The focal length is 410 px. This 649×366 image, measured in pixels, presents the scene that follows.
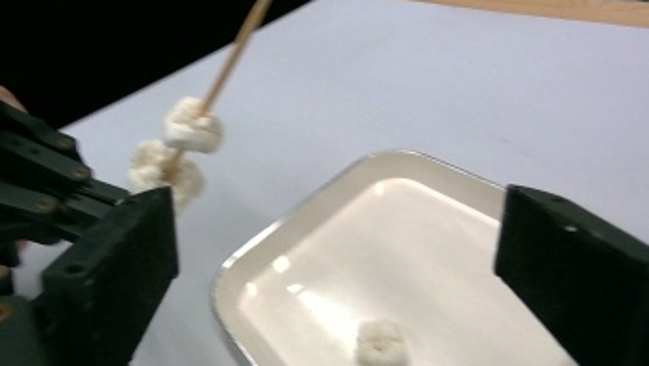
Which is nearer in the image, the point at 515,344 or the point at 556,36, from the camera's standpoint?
the point at 515,344

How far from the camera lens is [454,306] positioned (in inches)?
7.57

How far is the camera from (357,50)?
0.428 metres

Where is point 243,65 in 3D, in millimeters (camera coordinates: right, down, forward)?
(-94, -136, 471)

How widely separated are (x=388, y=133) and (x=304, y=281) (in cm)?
13.7

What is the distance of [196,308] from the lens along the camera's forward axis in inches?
8.87

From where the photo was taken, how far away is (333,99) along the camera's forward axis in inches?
14.32

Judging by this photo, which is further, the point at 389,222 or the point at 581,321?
the point at 389,222

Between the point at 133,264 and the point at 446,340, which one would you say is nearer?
the point at 133,264

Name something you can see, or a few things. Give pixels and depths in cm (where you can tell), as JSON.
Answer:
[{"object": "white tray", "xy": [278, 237], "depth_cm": 23.5}, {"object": "thin wooden skewer", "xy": [232, 54]}]

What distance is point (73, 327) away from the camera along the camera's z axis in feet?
0.210

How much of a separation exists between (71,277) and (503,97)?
31.1 cm

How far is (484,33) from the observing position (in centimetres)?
39.2

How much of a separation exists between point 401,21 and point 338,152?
0.753 feet

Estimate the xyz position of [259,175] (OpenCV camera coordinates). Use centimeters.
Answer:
(-4.9, -0.6, 30.4)

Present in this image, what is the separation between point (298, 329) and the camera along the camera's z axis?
0.201m

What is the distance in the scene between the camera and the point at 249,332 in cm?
20.4

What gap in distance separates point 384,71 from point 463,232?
0.672ft
